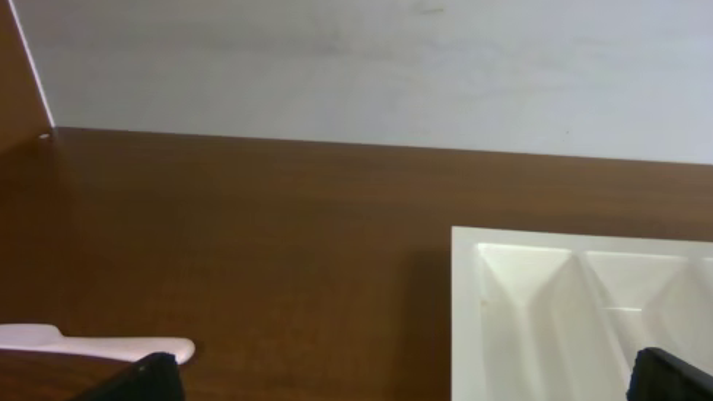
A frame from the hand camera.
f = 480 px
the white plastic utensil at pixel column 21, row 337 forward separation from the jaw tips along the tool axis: 0.18m
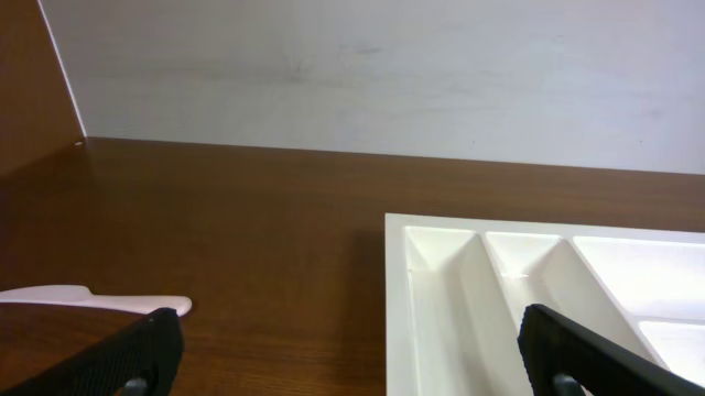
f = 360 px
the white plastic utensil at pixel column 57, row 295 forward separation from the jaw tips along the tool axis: 0.18m
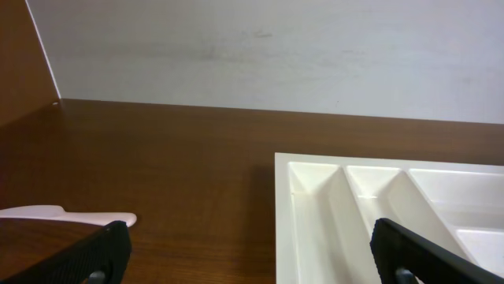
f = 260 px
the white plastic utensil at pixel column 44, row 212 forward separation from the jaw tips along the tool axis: 0.18m
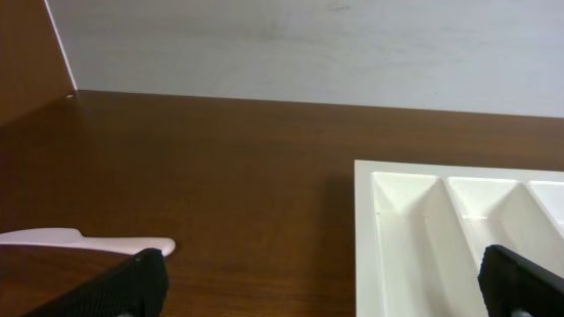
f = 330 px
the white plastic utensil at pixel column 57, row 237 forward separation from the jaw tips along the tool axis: 0.18m
